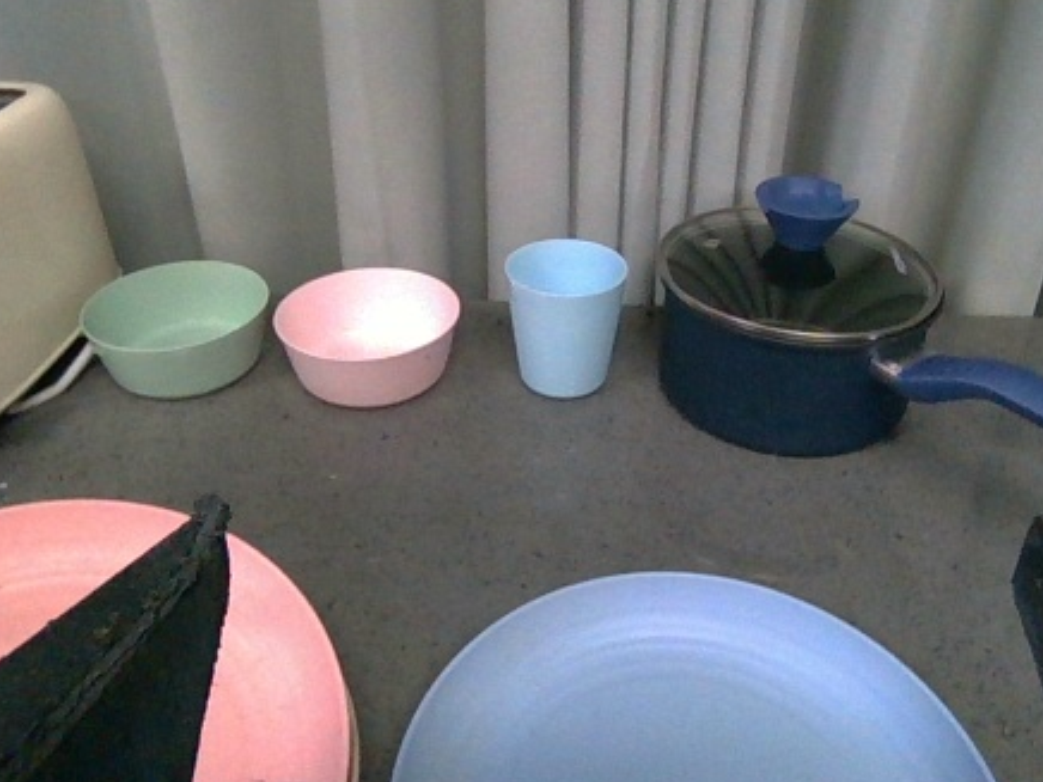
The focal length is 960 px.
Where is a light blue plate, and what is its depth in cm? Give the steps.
Position in the image: (702, 749)
Edge pixels: (407, 731), (965, 731)
Span in the image = 965 − 407 = 558 px
True span ≈ 21.4 cm
Distance from the camera = focal length × true span / span in the image = 960 × 21.4 / 558 = 36.8 cm
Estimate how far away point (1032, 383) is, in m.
0.461
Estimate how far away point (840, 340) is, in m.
0.509
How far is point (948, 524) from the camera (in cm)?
50.9
